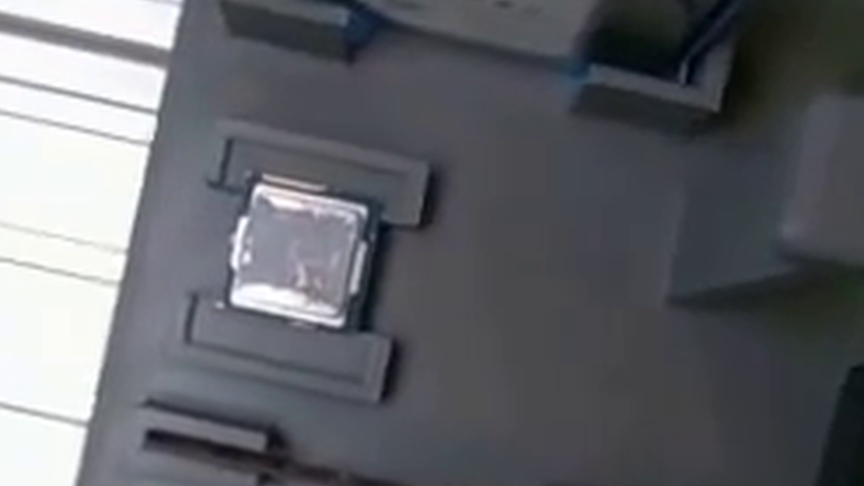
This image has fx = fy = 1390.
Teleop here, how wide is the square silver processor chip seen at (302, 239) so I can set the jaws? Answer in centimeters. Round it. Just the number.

4

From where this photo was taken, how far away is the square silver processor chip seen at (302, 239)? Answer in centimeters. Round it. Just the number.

36

